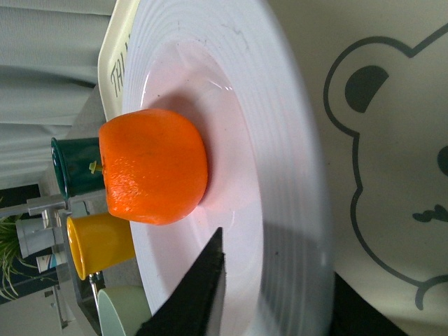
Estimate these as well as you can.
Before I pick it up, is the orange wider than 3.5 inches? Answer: nope
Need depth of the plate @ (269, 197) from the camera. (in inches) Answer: 3.1 inches
